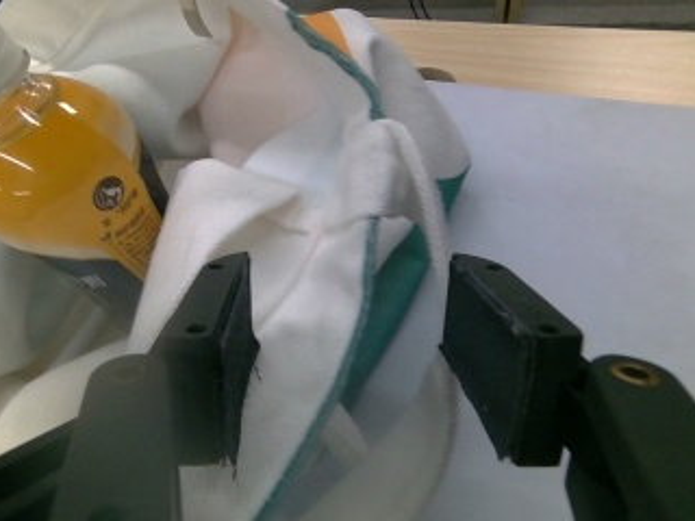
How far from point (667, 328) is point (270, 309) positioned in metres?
0.175

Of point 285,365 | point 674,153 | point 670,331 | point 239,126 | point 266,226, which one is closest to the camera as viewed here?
point 285,365

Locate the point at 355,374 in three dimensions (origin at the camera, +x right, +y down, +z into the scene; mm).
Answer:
(3, 49, 203)

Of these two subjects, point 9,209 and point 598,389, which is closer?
point 598,389

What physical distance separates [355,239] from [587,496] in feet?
0.266

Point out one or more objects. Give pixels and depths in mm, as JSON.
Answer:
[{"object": "orange drink bottle", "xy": [44, 172], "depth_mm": 129}]

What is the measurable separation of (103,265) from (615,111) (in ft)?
0.910

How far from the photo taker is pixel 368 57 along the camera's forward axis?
20.4 centimetres

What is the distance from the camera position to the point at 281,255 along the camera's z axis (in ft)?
0.481

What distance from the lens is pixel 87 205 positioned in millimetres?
138

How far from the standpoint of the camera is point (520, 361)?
0.248ft

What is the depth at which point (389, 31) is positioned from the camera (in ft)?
1.282

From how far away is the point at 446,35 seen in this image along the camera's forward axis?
0.376 meters

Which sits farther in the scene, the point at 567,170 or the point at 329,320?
the point at 567,170

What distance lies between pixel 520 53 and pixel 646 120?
11.4 centimetres

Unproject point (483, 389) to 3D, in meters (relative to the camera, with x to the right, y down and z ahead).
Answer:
(0.025, 0.024, 0.089)

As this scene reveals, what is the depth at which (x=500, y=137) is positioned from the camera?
280 millimetres

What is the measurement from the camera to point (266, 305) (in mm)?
131
